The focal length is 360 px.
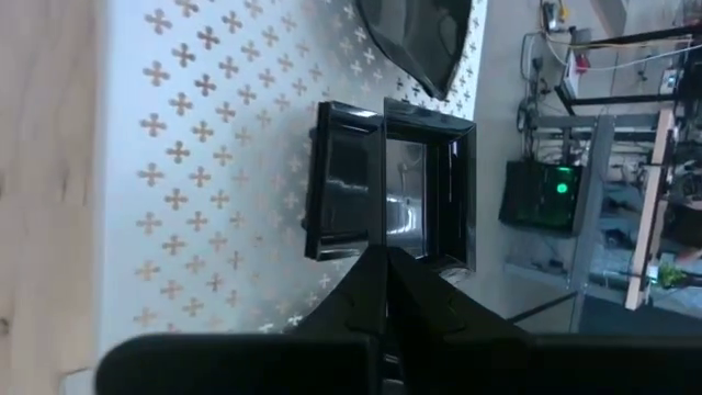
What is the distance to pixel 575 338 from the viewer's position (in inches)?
1.44

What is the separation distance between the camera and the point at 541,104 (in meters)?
2.684

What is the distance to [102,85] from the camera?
4.22 inches

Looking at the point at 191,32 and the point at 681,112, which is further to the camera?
the point at 681,112

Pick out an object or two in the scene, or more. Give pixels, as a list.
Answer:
- small square black plate [389, 181]

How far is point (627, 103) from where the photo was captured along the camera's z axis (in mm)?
2569

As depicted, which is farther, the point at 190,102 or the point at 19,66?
the point at 19,66

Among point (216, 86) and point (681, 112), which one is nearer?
point (216, 86)

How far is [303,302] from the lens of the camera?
0.169 m

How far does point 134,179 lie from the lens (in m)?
0.112

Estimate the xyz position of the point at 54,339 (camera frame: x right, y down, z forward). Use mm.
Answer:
(-180, 84, 214)

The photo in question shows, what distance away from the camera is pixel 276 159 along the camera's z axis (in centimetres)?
14.8

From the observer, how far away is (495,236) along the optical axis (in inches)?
99.65

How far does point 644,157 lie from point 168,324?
9.723 ft

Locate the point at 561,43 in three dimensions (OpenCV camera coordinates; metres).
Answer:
(1.600, -1.202, 2.716)

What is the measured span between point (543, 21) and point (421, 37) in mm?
3056

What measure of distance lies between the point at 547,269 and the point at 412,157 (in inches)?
117.68

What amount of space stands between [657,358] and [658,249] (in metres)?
2.972
